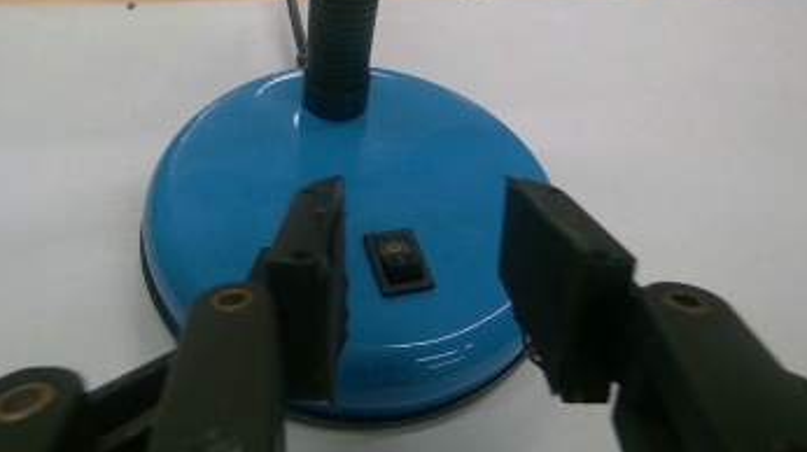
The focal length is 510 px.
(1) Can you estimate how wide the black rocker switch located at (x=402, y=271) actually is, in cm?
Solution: 1.4 cm
